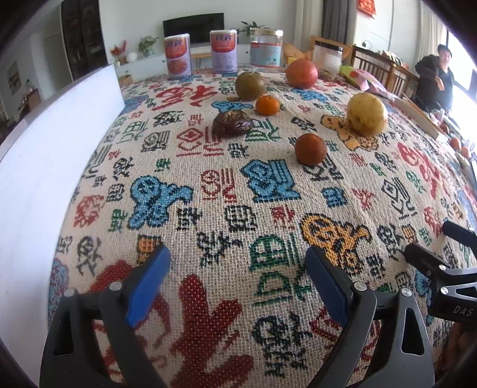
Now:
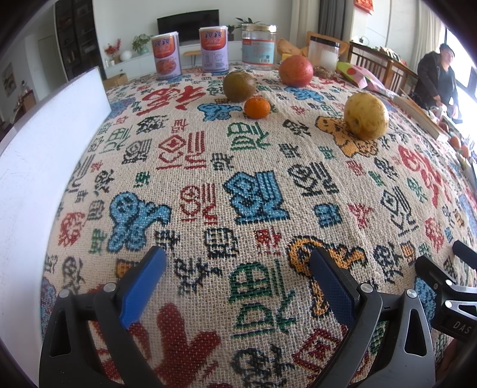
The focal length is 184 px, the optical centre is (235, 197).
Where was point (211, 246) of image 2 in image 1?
[231, 221]
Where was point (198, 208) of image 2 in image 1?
[218, 189]
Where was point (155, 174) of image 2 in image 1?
[176, 160]
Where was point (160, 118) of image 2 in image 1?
[176, 113]
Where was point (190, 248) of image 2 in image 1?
[212, 223]
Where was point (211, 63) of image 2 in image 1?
[221, 64]
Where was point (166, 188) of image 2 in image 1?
[187, 172]
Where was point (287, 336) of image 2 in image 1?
[304, 304]
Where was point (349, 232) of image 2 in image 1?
[354, 212]
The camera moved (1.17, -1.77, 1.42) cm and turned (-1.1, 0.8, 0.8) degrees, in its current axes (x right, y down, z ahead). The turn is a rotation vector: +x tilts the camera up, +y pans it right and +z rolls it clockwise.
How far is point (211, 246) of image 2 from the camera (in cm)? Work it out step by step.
Match in image 1: (231, 221)
Lens distortion: small
Corrected for the turn = (231, 221) rotated by (1.1, -0.8, -0.8) degrees = (229, 217)
Shift in y = 217 - 246 = -29 px
Pixels from centre = 217 - 197 = 20 px
Depth = (focal length * move down - pixels from centre * move ahead) / shift = (184 * (-1.77) - 20 * 1.42) / (-29) = (-325.68 - 28.4) / (-29) = -354.08 / (-29) = 12.2 cm
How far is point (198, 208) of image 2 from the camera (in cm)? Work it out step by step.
Match in image 1: (218, 189)
Lens distortion: small
Corrected for the turn = (218, 189) rotated by (1.1, -0.8, -0.8) degrees = (215, 186)
Shift in y = 186 - 208 = -22 px
Pixels from centre = 186 - 197 = -11 px
Depth = (focal length * move down - pixels from centre * move ahead) / shift = (184 * (-1.77) - (-11) * 1.42) / (-22) = (-325.68 - (-15.62)) / (-22) = -310.06 / (-22) = 14.1 cm
